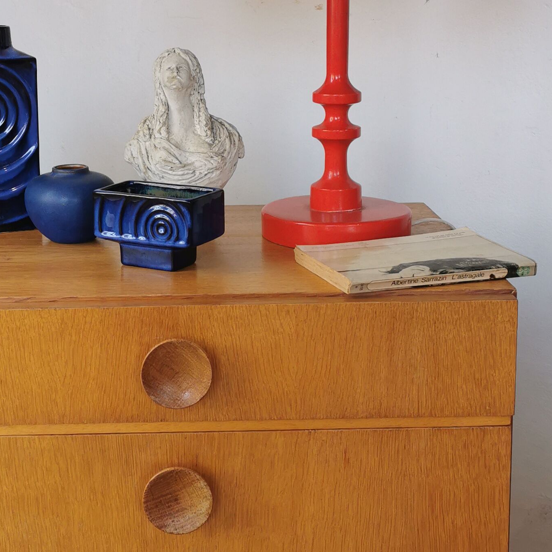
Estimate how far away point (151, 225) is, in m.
0.99
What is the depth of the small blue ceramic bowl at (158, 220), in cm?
101.8
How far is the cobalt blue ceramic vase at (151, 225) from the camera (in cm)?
101.8
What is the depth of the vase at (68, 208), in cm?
112.0
